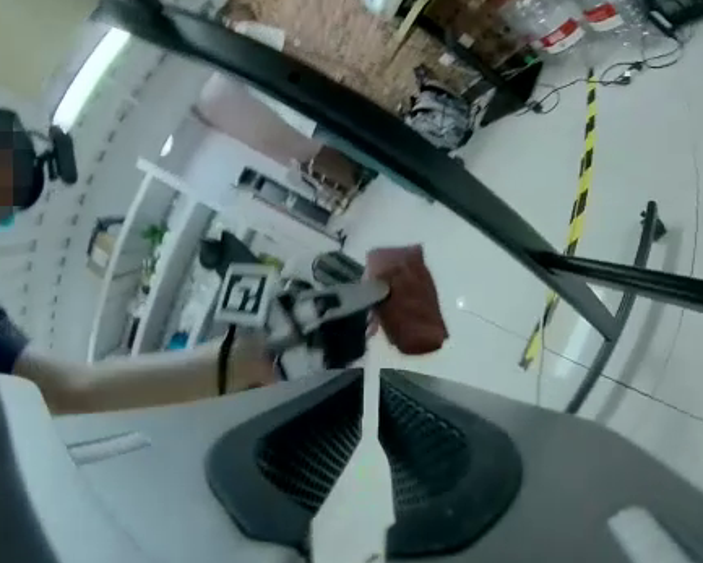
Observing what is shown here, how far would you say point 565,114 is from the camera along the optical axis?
0.621 meters

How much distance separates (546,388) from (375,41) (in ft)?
7.210

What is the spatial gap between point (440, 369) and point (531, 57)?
169.2 centimetres

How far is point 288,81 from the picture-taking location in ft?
0.447

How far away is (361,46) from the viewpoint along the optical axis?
140.1 centimetres

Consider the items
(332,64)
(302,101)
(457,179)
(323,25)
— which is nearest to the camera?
(302,101)

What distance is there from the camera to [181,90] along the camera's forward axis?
1.775 m

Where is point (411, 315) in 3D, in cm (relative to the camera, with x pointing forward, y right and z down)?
(26.6, 6.6, 3.8)

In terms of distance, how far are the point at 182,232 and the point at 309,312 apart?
6.302 ft

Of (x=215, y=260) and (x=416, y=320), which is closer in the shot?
(x=416, y=320)

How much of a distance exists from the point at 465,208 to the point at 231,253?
1.434 metres

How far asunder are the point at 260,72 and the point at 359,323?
0.862 ft

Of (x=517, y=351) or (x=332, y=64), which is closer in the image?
(x=517, y=351)

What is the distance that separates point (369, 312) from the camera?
0.281m

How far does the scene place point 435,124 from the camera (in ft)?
4.187

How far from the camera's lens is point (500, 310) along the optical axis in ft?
2.201

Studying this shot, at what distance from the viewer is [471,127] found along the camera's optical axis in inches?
50.99

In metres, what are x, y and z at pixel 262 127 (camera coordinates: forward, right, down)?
(3.031, -1.322, -2.170)

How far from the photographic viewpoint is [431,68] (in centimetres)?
132.1

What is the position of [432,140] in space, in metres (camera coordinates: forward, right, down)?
(1.397, 0.528, -0.925)

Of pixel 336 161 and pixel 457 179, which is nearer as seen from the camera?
pixel 457 179

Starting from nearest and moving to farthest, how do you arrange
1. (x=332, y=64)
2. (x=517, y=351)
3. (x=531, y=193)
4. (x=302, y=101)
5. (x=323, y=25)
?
(x=302, y=101) → (x=517, y=351) → (x=531, y=193) → (x=323, y=25) → (x=332, y=64)

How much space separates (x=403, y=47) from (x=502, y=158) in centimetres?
118.0
